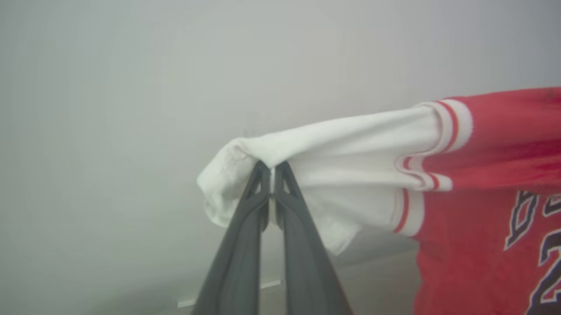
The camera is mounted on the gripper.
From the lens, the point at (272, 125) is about 36.7 cm away.
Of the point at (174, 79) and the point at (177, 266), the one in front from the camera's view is the point at (174, 79).
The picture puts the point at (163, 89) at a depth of 32.5 cm.
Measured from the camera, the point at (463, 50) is 33.9 cm away.
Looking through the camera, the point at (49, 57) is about 28.3 cm away.
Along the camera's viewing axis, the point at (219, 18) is 29.0 cm out.
